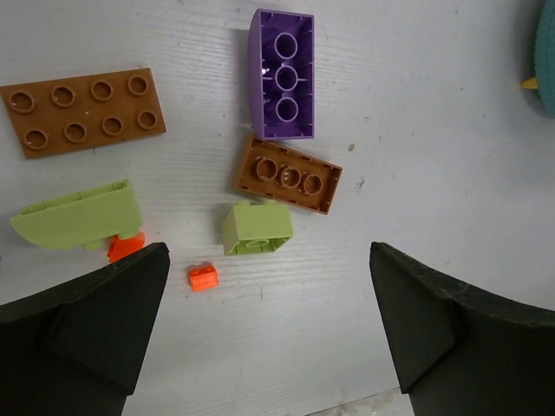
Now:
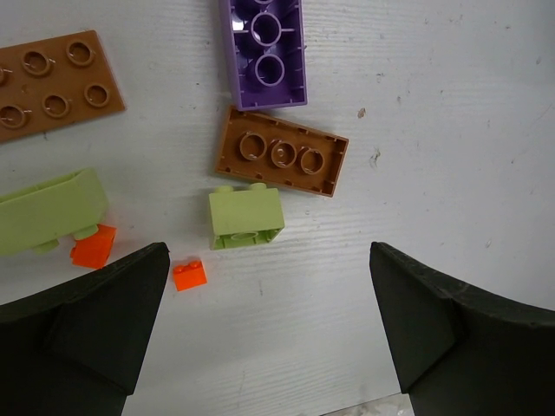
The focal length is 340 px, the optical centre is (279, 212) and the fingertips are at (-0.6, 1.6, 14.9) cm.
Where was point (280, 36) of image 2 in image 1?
[296, 84]
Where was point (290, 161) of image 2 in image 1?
[294, 183]
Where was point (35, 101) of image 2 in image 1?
[96, 121]
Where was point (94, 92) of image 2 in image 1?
[144, 117]
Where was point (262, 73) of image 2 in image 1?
[280, 111]
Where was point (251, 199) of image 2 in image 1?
[267, 212]
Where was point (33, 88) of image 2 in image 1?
[96, 111]
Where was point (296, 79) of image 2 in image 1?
[305, 118]
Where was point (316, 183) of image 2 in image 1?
[315, 202]
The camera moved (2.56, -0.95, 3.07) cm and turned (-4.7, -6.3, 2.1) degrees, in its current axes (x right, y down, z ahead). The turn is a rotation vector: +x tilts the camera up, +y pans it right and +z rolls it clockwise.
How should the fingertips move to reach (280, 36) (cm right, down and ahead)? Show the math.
Same point in image 1: (296, 84)
Lens distortion: small
Corrected for the turn = (296, 84) rotated by (4.7, 6.3, -2.1) degrees = (330, 48)
Parallax in x = 330 - 280 = 50 px
Pixels from centre = 330 - 279 = 51 px
Depth = (focal length × move right - pixels from centre × move ahead) / parallax = (340 × 2.56 - 51 × 3.07) / 50 = (870.4 - 156.57) / 50 = 713.83 / 50 = 14.3 cm
Right of the camera = (x - centre x) × depth / focal length = (280 - 279) × 14.3 / 340 = 0.0 cm
Down from the camera = (y - centre y) × depth / focal length = (36 - 212) × 14.3 / 340 = -7.4 cm
From the fingertips = (right, down, depth) - fingertips = (0.0, -7.4, 14.3) - (-0.6, 1.6, 14.9) = (0.6, -9.0, -0.6) cm
Between the fingers? no
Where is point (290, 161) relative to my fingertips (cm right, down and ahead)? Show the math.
Same point in image 1: (294, 183)
Lens distortion: small
Corrected for the turn = (294, 183) rotated by (4.7, 6.3, -2.1) degrees = (331, 153)
Parallax in x = 331 - 290 = 41 px
Pixels from centre = 331 - 279 = 52 px
Depth = (focal length × move right - pixels from centre × move ahead) / parallax = (340 × 2.56 - 52 × 3.07) / 41 = (870.4 - 159.64) / 41 = 710.76 / 41 = 17.3 cm
Right of the camera = (x - centre x) × depth / focal length = (290 - 279) × 17.3 / 340 = 0.6 cm
Down from the camera = (y - centre y) × depth / focal length = (161 - 212) × 17.3 / 340 = -2.6 cm
From the fingertips = (right, down, depth) - fingertips = (0.6, -2.6, 17.3) - (-0.6, 1.6, 14.9) = (1.2, -4.2, 2.4) cm
Between the fingers? no
